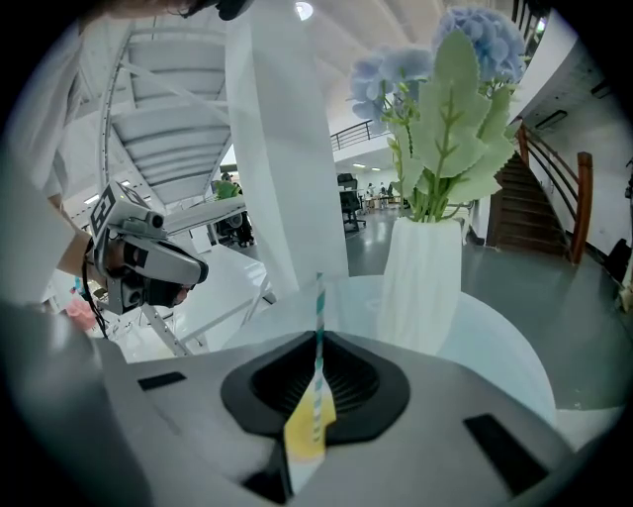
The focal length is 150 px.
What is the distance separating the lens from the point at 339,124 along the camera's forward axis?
3.868 meters

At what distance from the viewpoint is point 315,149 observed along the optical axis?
1.270 feet

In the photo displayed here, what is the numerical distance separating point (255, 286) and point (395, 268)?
27.36 inches

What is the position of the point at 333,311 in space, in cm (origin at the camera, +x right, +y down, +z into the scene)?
(3.5, 13.1, 32.9)

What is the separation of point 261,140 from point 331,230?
0.327 m

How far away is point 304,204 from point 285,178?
0.278ft

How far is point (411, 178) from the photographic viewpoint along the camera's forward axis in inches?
3.19

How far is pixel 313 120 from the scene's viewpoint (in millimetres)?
359

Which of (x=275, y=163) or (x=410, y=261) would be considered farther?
(x=275, y=163)

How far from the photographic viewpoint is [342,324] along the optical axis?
0.944 ft

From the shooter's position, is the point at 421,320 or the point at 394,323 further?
the point at 394,323

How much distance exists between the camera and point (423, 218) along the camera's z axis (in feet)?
0.285

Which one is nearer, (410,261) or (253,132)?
(410,261)

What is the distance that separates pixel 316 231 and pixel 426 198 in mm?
371

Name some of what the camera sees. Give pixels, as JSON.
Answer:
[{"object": "striped straw", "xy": [319, 327]}]

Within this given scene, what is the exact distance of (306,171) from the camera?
1.247ft

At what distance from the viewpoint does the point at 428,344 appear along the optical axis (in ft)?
0.325

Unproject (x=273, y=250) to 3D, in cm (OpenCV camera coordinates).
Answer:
(-13.7, -1.3, 44.6)
